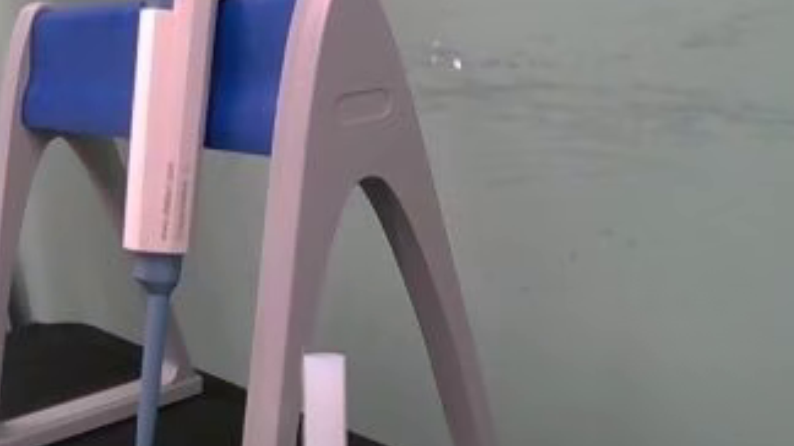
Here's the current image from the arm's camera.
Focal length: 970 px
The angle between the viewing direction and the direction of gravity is 76°.
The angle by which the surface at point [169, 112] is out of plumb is 8°.
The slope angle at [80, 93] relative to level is 76°.
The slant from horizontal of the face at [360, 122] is 90°.
